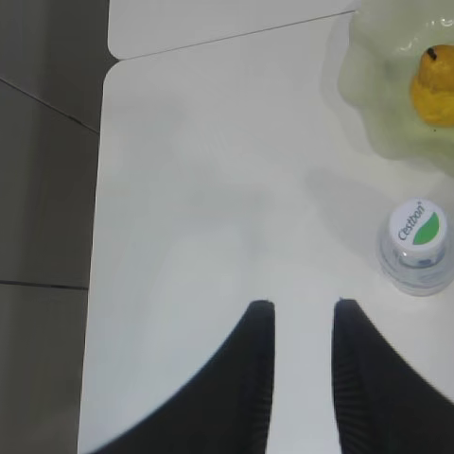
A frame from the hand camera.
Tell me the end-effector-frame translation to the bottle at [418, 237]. 2.6 inches right / 1.3 inches down / 5.3 inches forward
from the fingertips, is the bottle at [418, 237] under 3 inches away no
